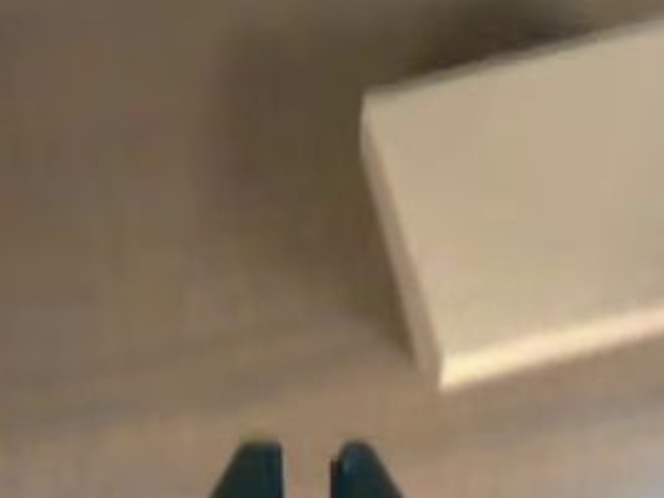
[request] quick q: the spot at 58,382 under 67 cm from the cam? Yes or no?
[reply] Yes.
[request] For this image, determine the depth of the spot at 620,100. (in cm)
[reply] Maybe 37.2 cm.
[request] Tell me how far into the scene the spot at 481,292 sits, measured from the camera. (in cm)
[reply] Its depth is about 36.6 cm.
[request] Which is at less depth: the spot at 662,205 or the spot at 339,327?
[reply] the spot at 662,205
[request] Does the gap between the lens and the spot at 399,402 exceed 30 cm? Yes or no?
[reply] Yes.
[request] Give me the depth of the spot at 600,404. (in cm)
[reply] I'd estimate 46.0 cm.
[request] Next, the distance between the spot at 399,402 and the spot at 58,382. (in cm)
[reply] Roughly 19.4 cm in a straight line.
